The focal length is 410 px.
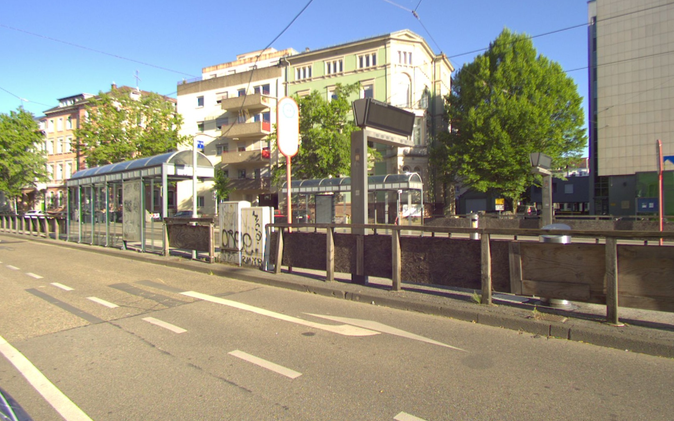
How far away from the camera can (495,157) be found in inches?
1133

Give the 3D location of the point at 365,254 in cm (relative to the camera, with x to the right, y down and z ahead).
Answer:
(48, 73, 697)

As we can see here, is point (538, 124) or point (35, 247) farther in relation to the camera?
point (538, 124)

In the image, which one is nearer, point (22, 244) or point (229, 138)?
point (22, 244)

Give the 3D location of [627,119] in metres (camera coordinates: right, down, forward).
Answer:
(23.11, -7.06, 32.77)

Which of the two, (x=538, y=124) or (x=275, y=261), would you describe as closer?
(x=275, y=261)

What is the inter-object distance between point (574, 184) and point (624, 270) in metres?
68.8

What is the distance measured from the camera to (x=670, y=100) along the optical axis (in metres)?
31.0

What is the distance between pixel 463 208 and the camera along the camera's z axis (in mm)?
51020

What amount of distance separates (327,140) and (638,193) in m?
24.8

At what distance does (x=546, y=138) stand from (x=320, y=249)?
32.1 meters

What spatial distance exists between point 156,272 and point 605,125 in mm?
36656

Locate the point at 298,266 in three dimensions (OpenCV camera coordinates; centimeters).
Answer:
(-76, 106, 803)

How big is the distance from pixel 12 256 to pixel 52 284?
23.8ft

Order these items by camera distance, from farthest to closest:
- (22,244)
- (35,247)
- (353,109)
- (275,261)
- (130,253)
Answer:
(22,244) > (35,247) > (130,253) > (275,261) > (353,109)

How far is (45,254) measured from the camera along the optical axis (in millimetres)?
13712

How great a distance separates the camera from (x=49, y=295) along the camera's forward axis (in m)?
7.05

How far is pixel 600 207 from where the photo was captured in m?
46.0

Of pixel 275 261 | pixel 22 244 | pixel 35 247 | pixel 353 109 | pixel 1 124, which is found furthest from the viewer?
pixel 1 124

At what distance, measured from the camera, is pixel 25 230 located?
2165 centimetres

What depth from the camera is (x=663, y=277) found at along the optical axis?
4.39 m

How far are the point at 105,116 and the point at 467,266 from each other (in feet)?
158

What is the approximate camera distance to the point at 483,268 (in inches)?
221
